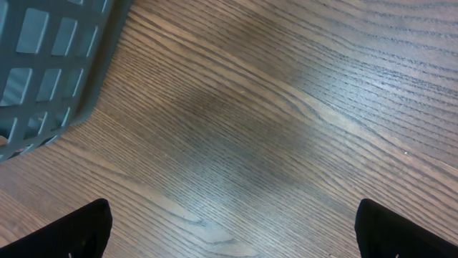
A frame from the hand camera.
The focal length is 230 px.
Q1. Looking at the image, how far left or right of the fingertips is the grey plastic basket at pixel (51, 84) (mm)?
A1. left: 137 mm

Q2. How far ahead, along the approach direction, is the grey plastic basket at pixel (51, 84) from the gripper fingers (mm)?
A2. 103 mm

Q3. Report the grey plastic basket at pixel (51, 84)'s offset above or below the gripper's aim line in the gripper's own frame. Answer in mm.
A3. up: 25 mm

